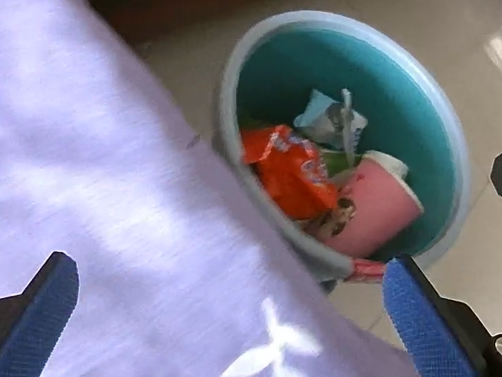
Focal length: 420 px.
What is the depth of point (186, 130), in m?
0.204
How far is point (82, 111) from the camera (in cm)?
18.3
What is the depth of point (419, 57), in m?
1.075
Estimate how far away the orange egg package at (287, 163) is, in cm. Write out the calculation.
Physical size: about 7.2 cm
Edge pixels: (261, 128), (323, 212)
Size in the image = sqrt((323 - 261)^2 + (212 - 128)^2) = 104 px
Depth = focal length * physical size / size in the image = 420 * 7.2 / 104 = 29.1 cm
